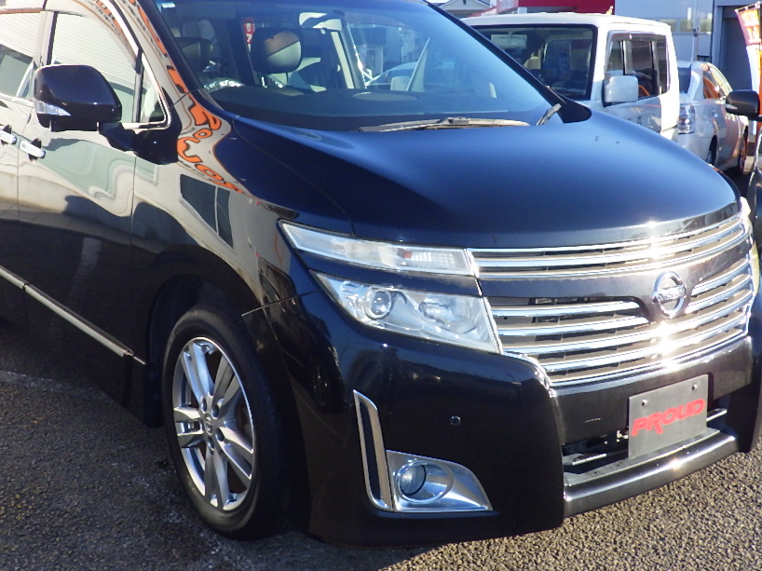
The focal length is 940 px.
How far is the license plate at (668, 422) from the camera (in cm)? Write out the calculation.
Edge pixels: (707, 375), (629, 458)
True span ≈ 30.2 cm
Apparent span = sqrt((707 - 629)^2 + (458 - 375)^2) = 114 px
Distance = focal length * true span / apparent span = 940 * 30.2 / 114 = 249.0 cm
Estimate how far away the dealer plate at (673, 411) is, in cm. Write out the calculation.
Edge pixels: (707, 375), (628, 458)
True span ≈ 30.3 cm
Apparent span = sqrt((707 - 628)^2 + (458 - 375)^2) = 115 px
Distance = focal length * true span / apparent span = 940 * 30.3 / 115 = 247.7 cm
